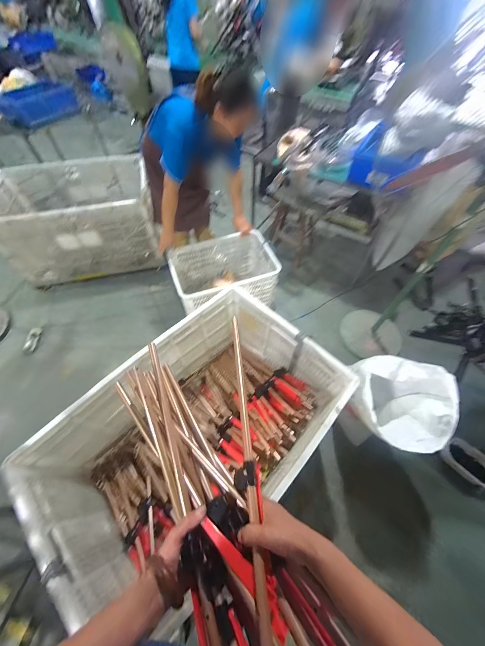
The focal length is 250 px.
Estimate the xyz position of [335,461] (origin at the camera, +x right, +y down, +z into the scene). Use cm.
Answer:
(50.6, 75.5, 133.6)

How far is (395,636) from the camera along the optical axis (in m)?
0.275

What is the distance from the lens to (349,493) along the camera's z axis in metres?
1.344

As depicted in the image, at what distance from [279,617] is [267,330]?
2.979 feet

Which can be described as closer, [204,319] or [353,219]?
[204,319]

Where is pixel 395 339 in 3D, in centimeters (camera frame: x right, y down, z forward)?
(104.4, 11.2, 167.2)

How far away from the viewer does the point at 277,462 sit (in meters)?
1.196

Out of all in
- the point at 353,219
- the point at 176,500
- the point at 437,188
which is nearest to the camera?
the point at 176,500

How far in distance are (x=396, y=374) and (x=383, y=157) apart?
139.5cm

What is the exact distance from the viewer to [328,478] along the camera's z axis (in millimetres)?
1297

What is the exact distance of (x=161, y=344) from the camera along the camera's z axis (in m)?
1.037

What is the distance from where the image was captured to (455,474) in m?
1.351

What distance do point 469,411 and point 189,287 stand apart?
218.5 cm

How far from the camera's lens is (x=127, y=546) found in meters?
0.955

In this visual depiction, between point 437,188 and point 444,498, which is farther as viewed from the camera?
point 437,188

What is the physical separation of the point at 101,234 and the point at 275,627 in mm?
2194

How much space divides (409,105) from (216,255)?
1454 mm

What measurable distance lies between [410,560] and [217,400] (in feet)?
3.768

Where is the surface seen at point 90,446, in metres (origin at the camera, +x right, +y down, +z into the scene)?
(-0.672, 0.543, 1.080)

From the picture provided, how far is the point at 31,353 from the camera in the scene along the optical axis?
1789mm

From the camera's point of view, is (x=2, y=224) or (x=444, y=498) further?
(x=2, y=224)

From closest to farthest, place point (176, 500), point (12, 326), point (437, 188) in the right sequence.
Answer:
point (176, 500), point (437, 188), point (12, 326)

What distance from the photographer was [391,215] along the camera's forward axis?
199.3 centimetres
